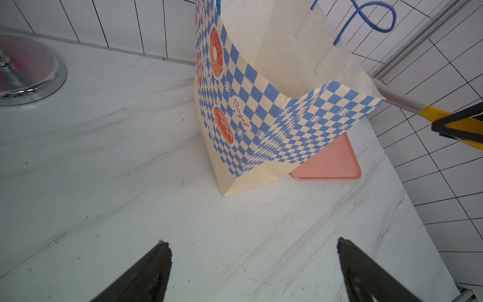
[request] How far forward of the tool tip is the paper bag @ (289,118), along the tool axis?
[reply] 8.8 cm.
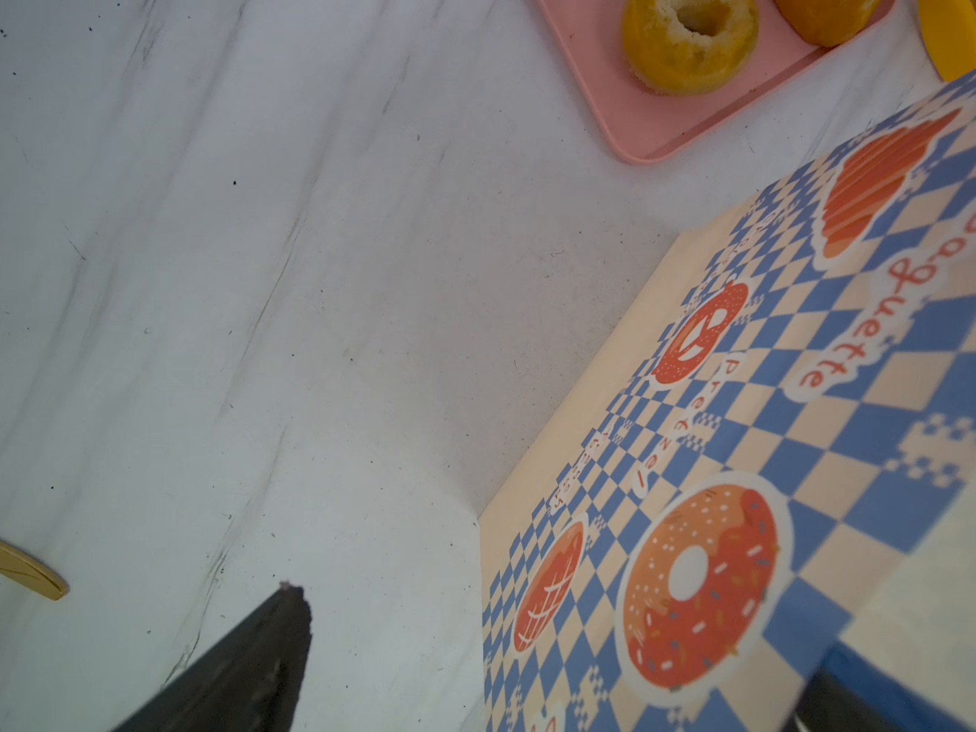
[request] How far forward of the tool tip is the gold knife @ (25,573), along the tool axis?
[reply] 14.4 cm.
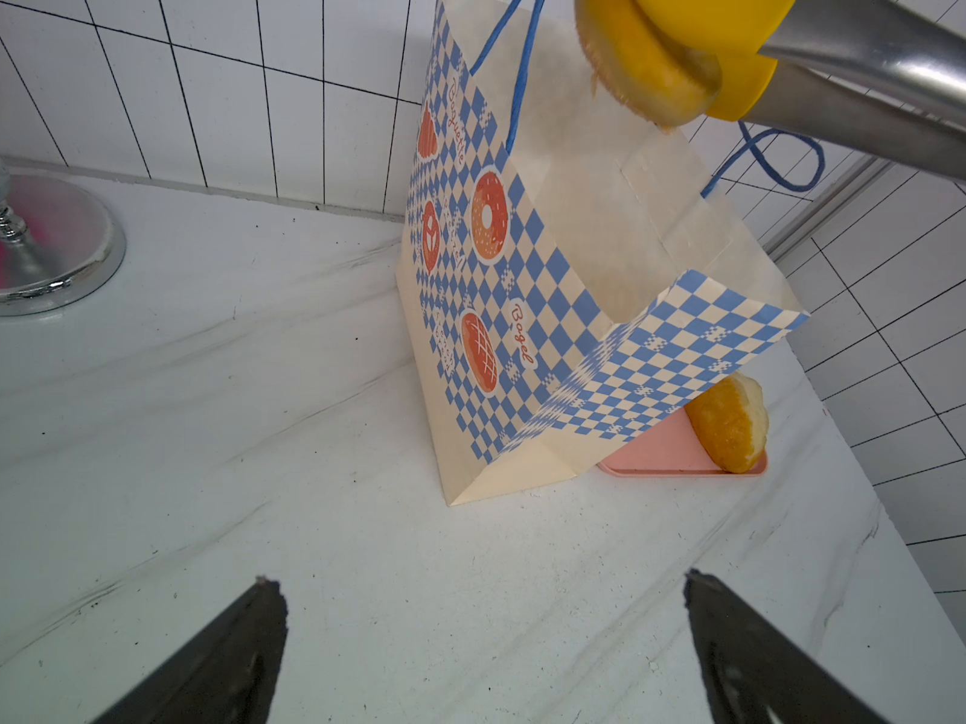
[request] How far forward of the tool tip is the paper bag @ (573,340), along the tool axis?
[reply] 11.2 cm.
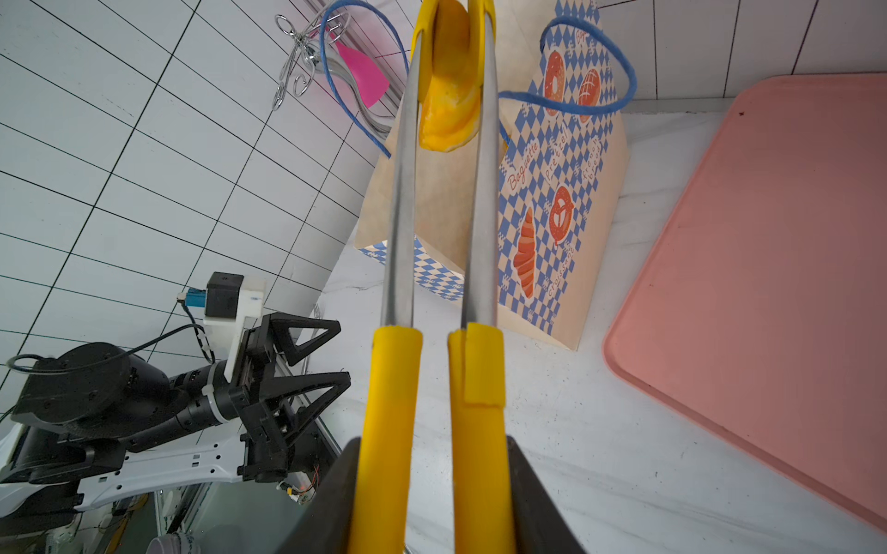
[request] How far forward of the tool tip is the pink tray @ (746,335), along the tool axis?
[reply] 20.0 cm.
